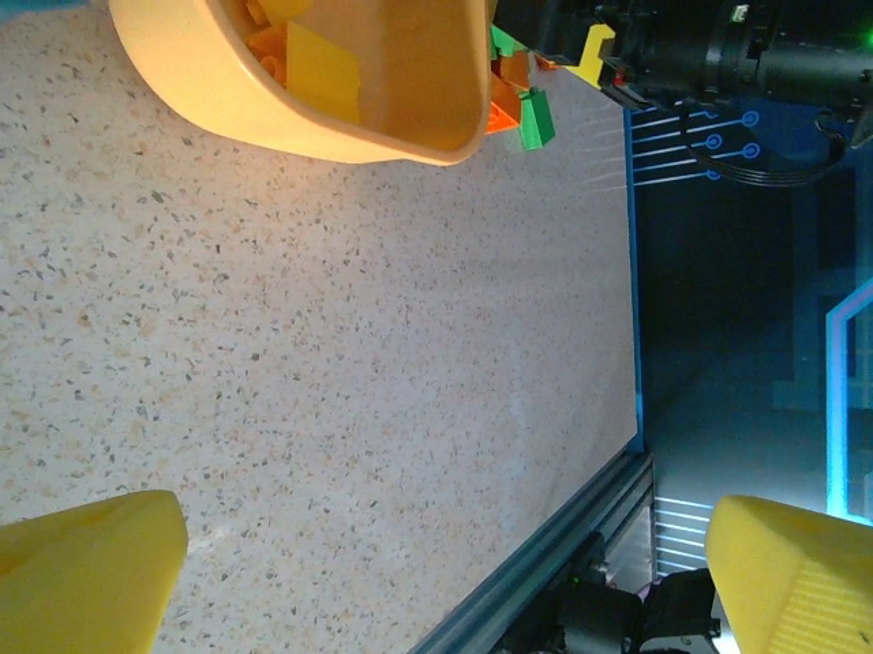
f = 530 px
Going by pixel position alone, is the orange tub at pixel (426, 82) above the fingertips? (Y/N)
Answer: Y.
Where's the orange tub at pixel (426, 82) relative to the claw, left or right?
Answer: Left.
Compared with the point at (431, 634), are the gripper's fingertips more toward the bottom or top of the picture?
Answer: Top.
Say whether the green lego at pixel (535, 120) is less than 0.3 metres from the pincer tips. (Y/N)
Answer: N.
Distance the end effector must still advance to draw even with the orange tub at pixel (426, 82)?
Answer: 23.0 centimetres.
